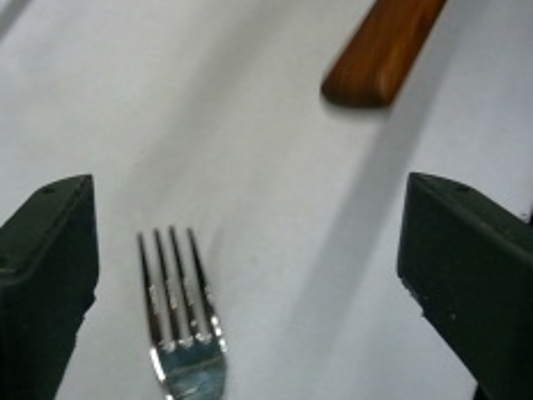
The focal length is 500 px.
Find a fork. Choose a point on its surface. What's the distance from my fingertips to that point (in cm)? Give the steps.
Where the fingertips would meet: pixel (253, 206), depth ≈ 11.4 cm
Fork: pixel (184, 341), depth ≈ 17.2 cm
Ahead = object depth - fingertip depth = 17.2 - 11.4 = 5.8 cm
Right of the fingertips ≈ -1.9 cm
Down from the fingertips ≈ 5.1 cm
Straight-line distance = sqrt(ahead^2 + right^2 + down^2) = sqrt(5.8^2 + (-1.9)^2 + 5.1^2) = 8.0 cm
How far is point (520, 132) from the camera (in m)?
0.204
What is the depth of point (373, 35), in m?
0.121
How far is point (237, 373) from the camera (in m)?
0.171
